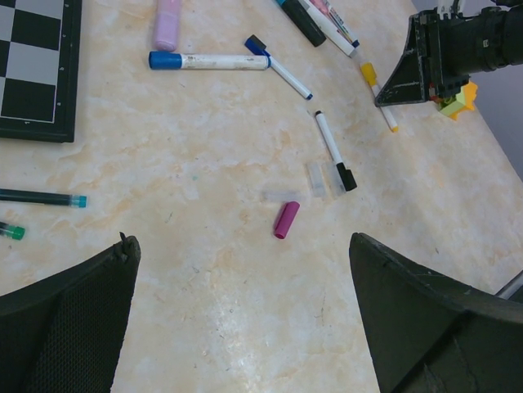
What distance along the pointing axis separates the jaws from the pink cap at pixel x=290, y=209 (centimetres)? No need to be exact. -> Roughly 14 cm.
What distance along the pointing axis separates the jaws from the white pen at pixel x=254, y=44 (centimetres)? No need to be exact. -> Roughly 33 cm.
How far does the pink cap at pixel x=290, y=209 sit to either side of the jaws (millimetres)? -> Right by 44 mm.
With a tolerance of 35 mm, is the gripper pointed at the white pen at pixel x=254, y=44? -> No.
